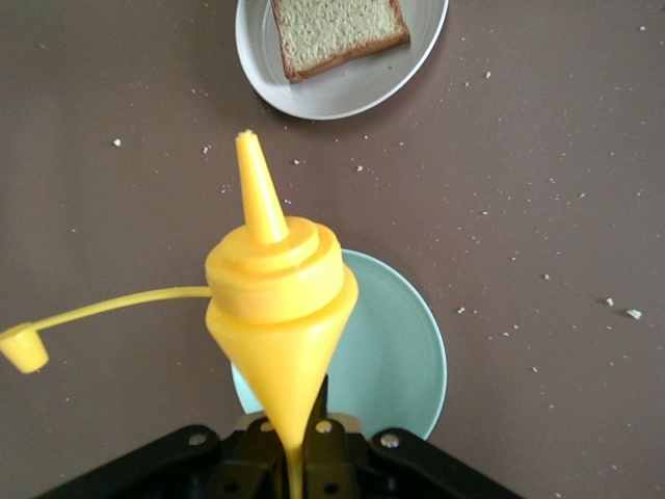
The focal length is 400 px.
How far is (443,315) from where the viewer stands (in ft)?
1.116

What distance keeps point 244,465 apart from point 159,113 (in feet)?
1.457

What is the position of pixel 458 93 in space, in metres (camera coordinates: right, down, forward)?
(0.104, -0.134, 0.339)

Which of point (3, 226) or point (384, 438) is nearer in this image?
point (384, 438)

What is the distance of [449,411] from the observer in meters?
0.338

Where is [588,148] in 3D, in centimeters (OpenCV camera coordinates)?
(19.4, -7.9, 30.6)

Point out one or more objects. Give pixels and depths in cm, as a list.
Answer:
- beige plate (342, 88): 36.9 cm
- bottle (278, 300): 10.0 cm
- toast (338, 31): 34.8 cm

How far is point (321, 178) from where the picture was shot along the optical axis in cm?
38.0

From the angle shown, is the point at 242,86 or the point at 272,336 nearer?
the point at 272,336

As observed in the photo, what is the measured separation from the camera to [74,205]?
49.1cm

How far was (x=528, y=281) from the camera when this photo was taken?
319 millimetres

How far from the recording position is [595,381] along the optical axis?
0.990 ft

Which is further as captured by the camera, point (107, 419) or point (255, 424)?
point (107, 419)

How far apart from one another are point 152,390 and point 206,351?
8.8cm

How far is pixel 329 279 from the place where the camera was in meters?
0.106

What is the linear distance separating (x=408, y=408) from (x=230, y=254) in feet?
0.929

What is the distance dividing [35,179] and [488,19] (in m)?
0.555

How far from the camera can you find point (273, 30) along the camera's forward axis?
0.390 m
